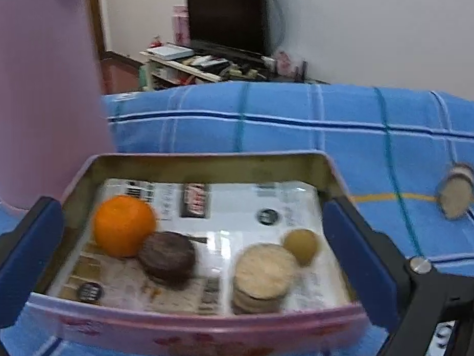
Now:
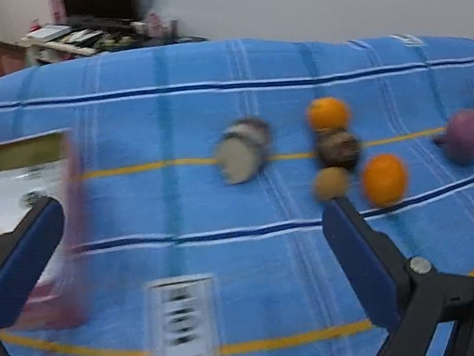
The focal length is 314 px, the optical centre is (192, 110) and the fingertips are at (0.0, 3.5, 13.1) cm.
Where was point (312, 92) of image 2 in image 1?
out of view
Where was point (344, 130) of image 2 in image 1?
out of view
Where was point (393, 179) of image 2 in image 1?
out of view
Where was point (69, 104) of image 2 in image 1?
[297, 126]
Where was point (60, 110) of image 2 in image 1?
[289, 131]
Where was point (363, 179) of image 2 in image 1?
out of view
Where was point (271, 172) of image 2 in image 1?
[473, 211]
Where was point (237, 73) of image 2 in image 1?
[441, 123]
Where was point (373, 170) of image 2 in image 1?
out of view
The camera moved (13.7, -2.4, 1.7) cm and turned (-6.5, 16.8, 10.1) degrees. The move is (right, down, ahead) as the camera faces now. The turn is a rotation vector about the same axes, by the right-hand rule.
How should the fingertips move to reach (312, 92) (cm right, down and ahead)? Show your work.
In image 1: out of view, so can't triangulate
Depth by eye ~ 29.6 cm
Right of the camera ~ 12.0 cm
Down from the camera ~ -1.7 cm
Offset = (right, down, depth) - fingertips = (12.0, -1.7, 29.6) - (0.0, 3.5, 13.1) = (12.0, -5.2, 16.5) cm
Would the fingertips close on that exact spot? no
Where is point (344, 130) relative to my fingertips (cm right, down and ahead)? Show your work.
In image 1: out of view, so can't triangulate
Depth by eye ~ 24.4 cm
Right of the camera ~ 13.0 cm
Down from the camera ~ 1.7 cm
Offset = (right, down, depth) - fingertips = (13.0, 1.7, 24.4) - (0.0, 3.5, 13.1) = (13.0, -1.8, 11.3) cm
Would the fingertips close on that exact spot? no
